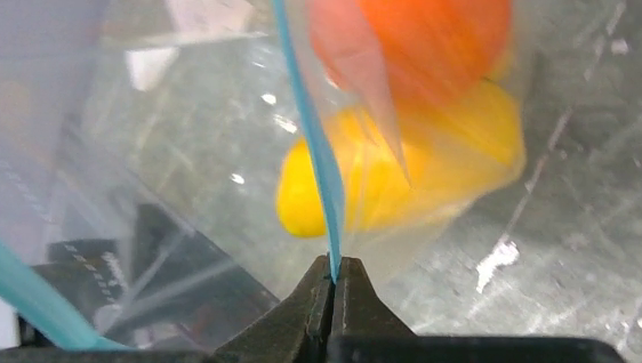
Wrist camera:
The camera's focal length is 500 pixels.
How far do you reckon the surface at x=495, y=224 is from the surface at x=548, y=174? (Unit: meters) About 0.04 m.
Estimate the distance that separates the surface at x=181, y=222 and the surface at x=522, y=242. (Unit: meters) About 0.32 m.
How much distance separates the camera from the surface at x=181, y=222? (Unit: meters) About 0.48 m.
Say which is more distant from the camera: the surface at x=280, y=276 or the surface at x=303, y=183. The surface at x=280, y=276.
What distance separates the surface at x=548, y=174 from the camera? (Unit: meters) About 0.27 m.
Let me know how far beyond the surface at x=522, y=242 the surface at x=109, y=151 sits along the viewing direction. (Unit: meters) About 0.25 m.
